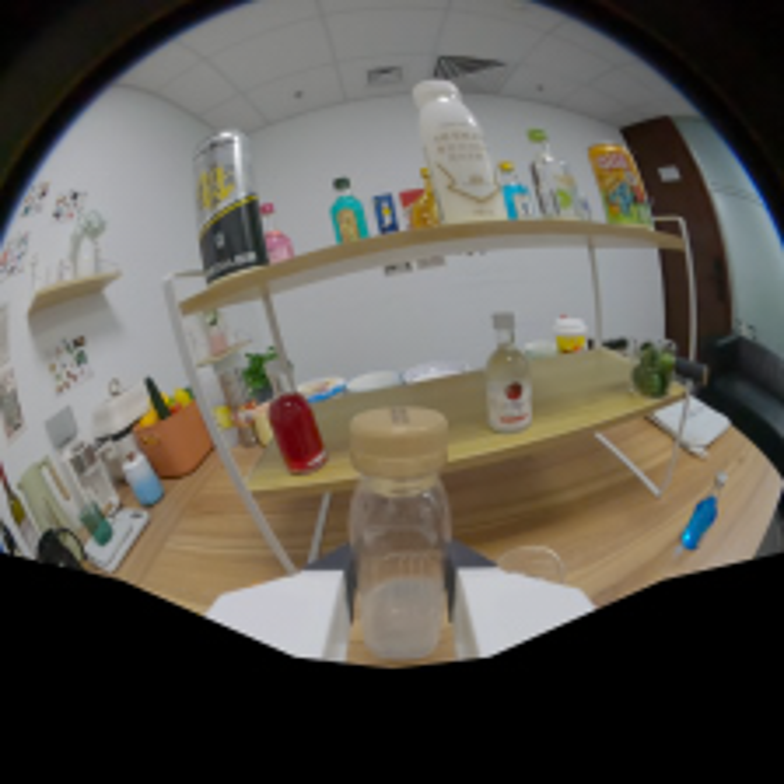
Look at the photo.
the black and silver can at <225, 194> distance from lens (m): 0.166
